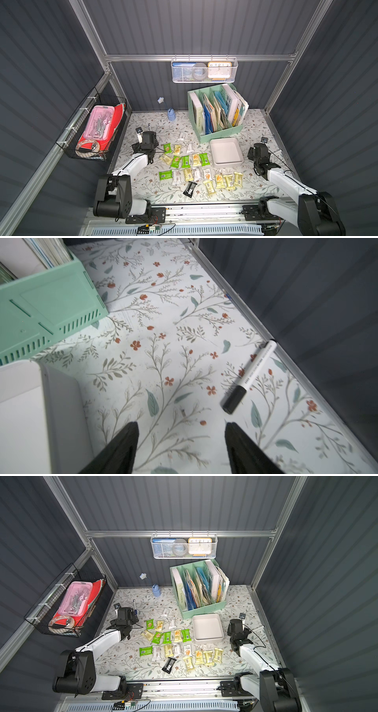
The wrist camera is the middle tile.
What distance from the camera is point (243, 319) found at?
26.6 centimetres

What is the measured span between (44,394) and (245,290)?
0.369 metres

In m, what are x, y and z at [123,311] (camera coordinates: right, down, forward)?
(-0.114, -0.075, 0.254)

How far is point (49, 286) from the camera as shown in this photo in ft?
0.532

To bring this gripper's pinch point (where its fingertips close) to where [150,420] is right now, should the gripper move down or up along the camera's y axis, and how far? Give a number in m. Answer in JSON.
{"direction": "down", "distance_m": 0.030}

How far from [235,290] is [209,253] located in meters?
0.136

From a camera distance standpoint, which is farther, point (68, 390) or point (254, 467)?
point (68, 390)

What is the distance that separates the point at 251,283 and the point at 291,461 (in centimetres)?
29.3

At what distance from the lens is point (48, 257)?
14.9 cm

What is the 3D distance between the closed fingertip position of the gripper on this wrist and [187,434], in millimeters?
86

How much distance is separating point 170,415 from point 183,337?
11.9 cm

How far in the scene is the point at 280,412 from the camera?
189 mm

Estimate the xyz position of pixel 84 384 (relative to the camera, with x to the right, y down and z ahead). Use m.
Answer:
(-0.139, 0.041, 0.187)

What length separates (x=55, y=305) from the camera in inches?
7.09

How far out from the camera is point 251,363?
22.2 centimetres

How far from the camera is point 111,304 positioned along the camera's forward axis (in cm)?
25.9

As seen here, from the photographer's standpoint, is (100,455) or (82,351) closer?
(100,455)

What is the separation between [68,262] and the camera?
6.40 inches

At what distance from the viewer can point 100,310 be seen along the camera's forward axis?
0.229 m

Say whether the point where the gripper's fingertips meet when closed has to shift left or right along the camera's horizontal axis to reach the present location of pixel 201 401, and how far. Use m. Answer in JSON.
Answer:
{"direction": "right", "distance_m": 0.025}

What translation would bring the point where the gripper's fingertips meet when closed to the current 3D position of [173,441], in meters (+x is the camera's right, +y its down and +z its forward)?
(-0.013, 0.051, 0.069)

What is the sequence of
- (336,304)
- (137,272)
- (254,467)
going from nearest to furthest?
(254,467)
(336,304)
(137,272)

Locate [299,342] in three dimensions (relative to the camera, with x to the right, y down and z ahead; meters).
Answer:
(0.209, -0.019, 0.236)

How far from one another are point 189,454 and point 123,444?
0.116 m

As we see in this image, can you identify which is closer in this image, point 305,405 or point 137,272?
point 305,405

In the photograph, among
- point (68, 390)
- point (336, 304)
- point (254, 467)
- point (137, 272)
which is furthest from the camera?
point (137, 272)

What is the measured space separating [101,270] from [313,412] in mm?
472
